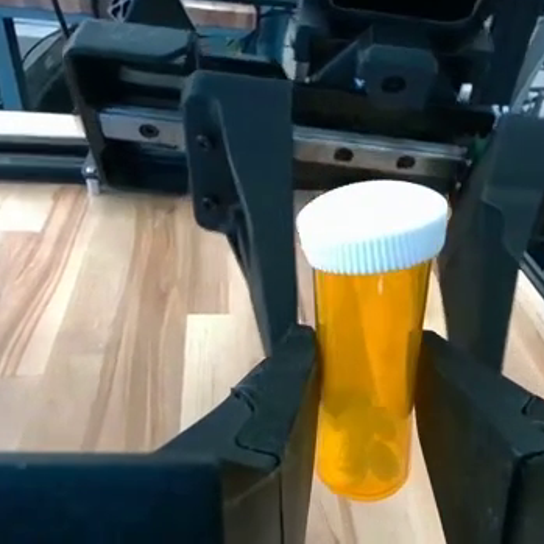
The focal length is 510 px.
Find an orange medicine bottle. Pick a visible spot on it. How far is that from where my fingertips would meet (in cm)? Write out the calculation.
Where the fingertips would meet: pixel (374, 356), depth ≈ 11.0 cm
Orange medicine bottle: pixel (371, 226), depth ≈ 8.4 cm
Ahead = object depth − fingertip depth = 8.4 − 11.0 = -2.6 cm
Right of the fingertips ≈ -0.3 cm
Down from the fingertips ≈ -2.6 cm
Total distance = √(ahead² + right² + down²) = √((-2.6)² + (-0.3)² + (-2.6)²) = 3.7 cm
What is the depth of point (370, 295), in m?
0.088
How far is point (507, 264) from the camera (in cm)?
12.6
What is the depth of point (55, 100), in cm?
176.6
